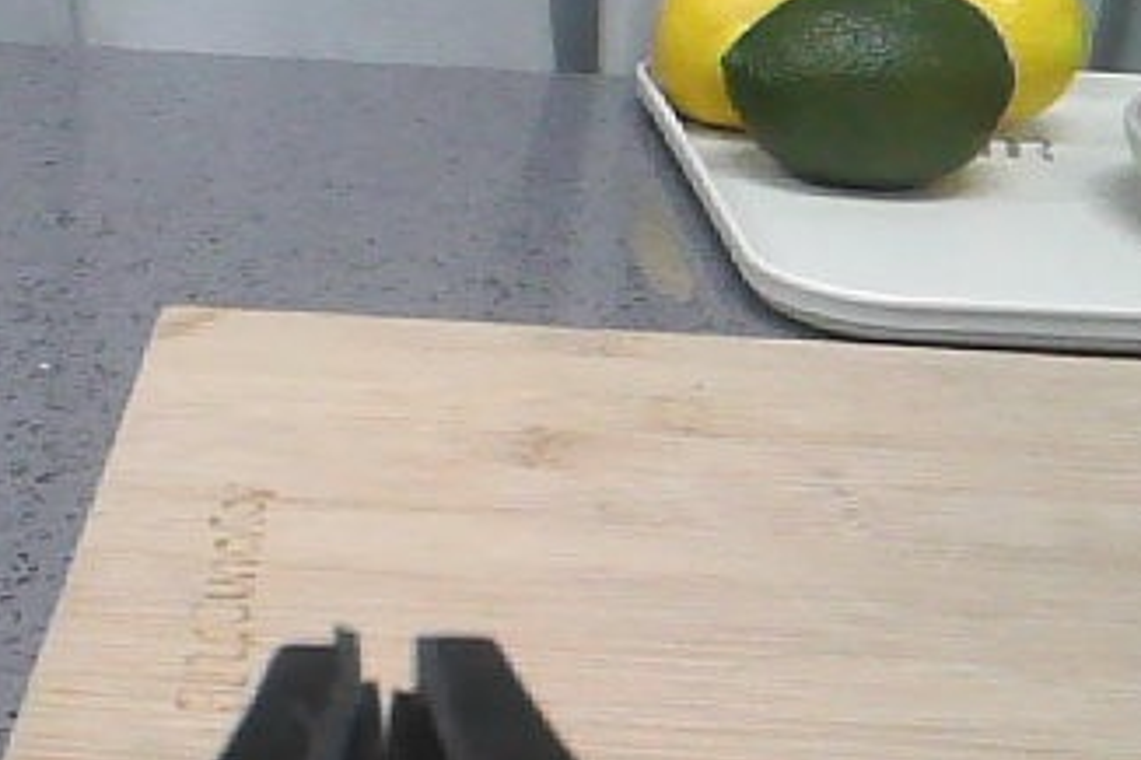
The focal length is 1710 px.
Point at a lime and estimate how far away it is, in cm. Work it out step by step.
Location: (866, 82)
Endpoints: (758, 141), (989, 25)
Size in pixels = √((989 - 758)² + (141 - 25)²) = 258 px
Actual size ≈ 7.6 cm
Distance from the camera = focal length · actual size / size in pixels = 1710 · 7.6 / 258 = 50.4 cm
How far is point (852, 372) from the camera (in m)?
0.38
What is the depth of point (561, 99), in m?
0.65
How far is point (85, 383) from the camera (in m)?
0.39
